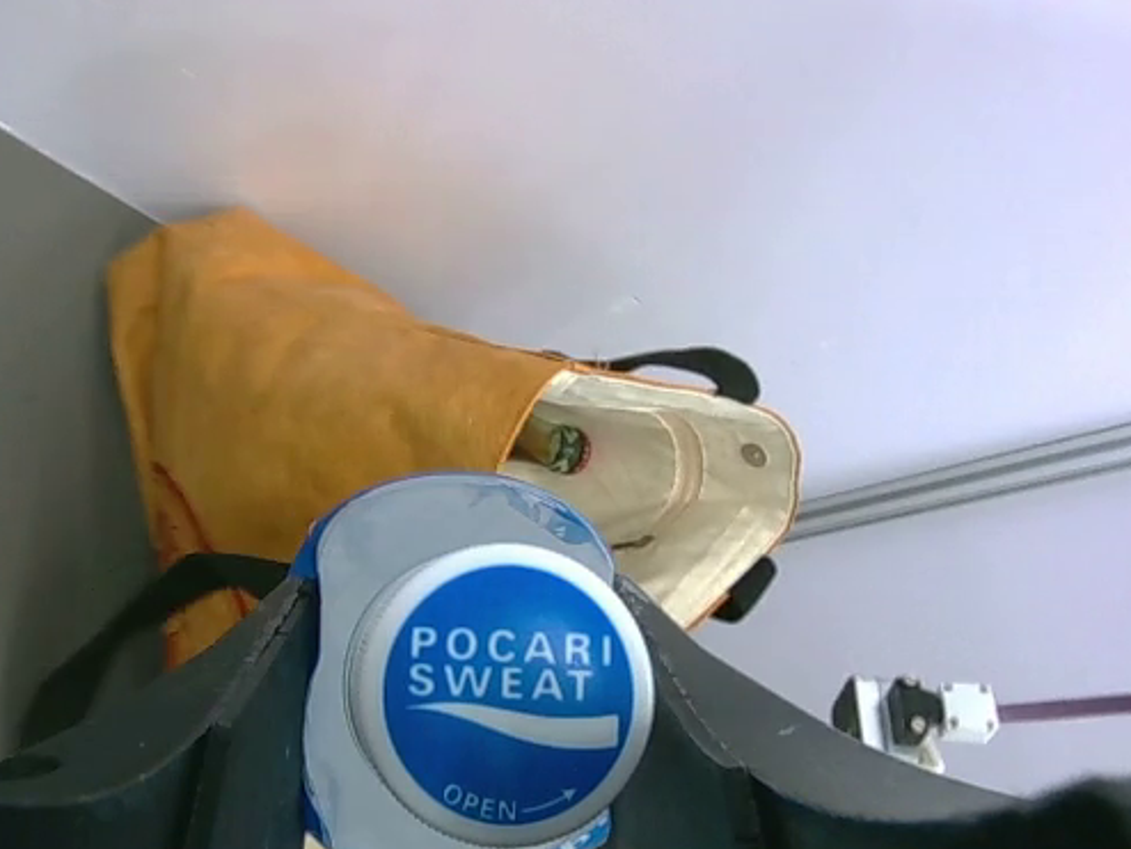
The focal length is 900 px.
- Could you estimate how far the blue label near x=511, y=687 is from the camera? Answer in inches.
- 4.0 in.
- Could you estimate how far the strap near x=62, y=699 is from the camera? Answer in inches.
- 15.1 in.
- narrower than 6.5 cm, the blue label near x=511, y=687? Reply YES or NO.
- YES.
